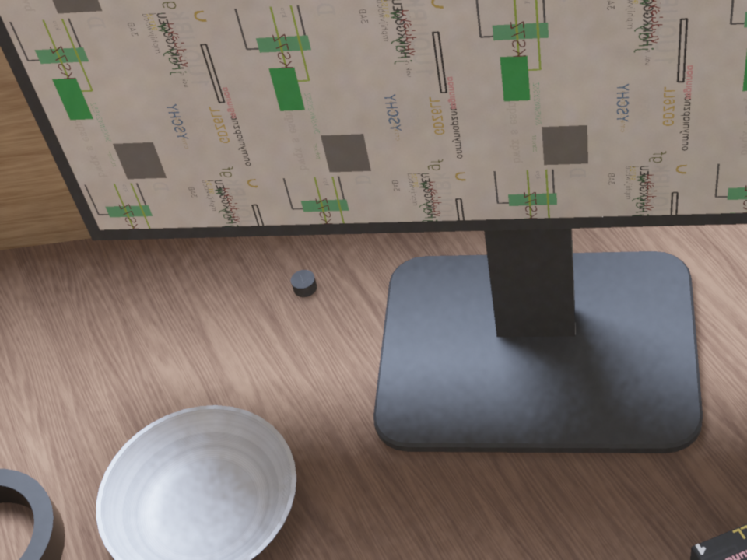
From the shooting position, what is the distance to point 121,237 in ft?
2.707

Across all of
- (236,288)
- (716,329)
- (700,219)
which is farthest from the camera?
(236,288)

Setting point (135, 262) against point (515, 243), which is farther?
point (135, 262)

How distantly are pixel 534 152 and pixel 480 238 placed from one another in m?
0.236

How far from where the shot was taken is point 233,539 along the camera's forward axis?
2.677ft

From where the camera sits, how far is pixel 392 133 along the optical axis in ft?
2.385

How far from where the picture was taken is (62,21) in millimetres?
686

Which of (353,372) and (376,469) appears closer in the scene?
(376,469)

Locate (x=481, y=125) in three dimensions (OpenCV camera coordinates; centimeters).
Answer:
(6.2, -8.9, 71.5)

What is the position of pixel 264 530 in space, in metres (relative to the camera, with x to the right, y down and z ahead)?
(-0.071, 0.162, 0.809)

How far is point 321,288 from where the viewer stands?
950mm

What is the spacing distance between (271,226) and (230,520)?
0.197 m

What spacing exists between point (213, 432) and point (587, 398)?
0.843 feet

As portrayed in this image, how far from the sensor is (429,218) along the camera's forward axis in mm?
780

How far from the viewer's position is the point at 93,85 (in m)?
0.721

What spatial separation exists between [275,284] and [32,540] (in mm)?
266

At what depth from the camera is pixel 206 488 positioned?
845mm
